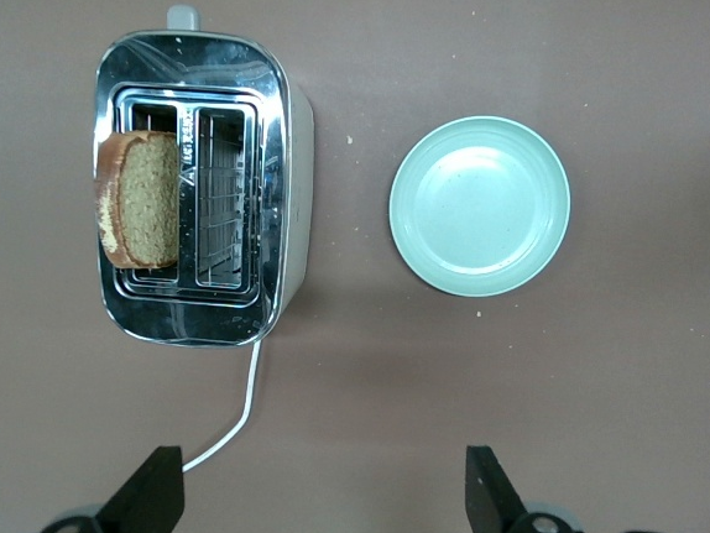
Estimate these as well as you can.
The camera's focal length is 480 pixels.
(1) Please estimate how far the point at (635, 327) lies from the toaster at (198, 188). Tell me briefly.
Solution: Approximately 515 millimeters.
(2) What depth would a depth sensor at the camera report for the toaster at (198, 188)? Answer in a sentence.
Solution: The toaster at (198, 188) sits about 377 millimeters away.
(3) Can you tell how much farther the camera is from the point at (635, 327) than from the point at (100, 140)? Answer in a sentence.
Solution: That's about 200 millimeters.
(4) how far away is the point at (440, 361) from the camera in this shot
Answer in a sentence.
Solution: It's about 584 millimeters away.
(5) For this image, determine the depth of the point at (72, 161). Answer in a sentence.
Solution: It's 555 millimeters away.
